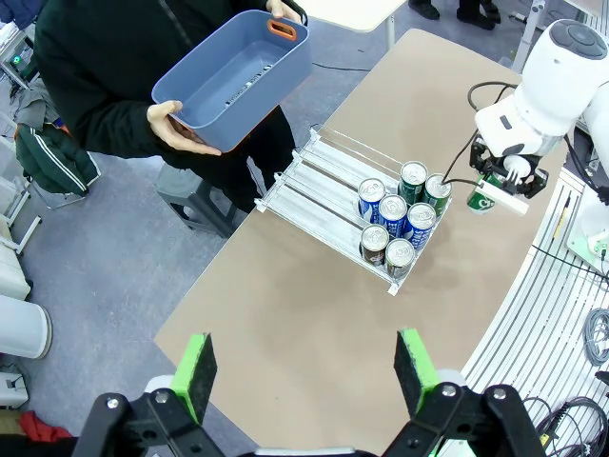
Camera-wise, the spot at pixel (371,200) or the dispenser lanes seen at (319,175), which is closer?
The spot at pixel (371,200)
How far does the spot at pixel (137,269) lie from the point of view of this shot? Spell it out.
One hundred eighty-six centimetres
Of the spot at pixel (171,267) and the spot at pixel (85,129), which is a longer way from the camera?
The spot at pixel (171,267)
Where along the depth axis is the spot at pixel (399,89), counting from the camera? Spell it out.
Eighty-six centimetres
